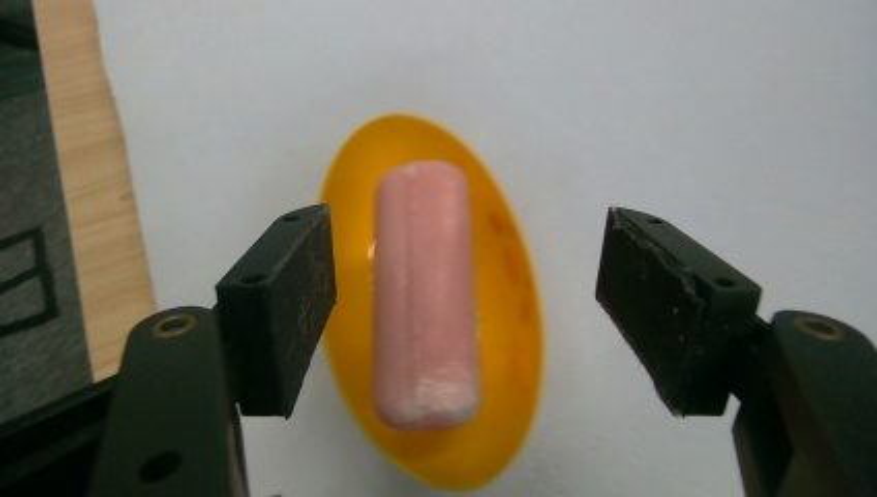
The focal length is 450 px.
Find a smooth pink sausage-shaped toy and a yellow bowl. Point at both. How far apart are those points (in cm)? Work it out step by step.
Smooth pink sausage-shaped toy: at (427, 373), depth: about 11.4 cm
Yellow bowl: at (458, 456), depth: about 13.6 cm
Gap in the image plane: about 3.3 cm
Depth gap = 13.6 - 11.4 = 2.2 cm
Straight-line distance = sqrt(gap in the image plane^2 + depth gap^2) = sqrt(3.3^2 + 2.2^2) = 4.0 cm
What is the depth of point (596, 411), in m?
0.19
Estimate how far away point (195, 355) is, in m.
0.07
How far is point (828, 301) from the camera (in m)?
0.21
